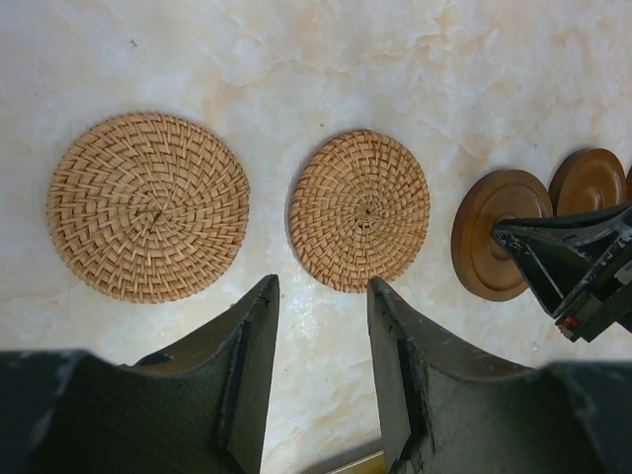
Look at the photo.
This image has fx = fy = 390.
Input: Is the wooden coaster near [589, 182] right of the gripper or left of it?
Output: Right
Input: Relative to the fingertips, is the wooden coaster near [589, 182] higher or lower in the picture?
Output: Higher
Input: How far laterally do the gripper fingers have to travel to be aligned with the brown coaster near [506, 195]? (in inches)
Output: 5.8 inches right
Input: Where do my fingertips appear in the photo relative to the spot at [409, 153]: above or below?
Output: Below
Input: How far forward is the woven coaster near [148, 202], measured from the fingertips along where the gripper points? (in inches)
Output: 2.3 inches
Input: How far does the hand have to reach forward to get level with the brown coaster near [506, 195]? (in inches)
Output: 5.8 inches
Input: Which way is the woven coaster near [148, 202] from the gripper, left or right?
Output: Left
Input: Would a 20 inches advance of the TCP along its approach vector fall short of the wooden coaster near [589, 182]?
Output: No
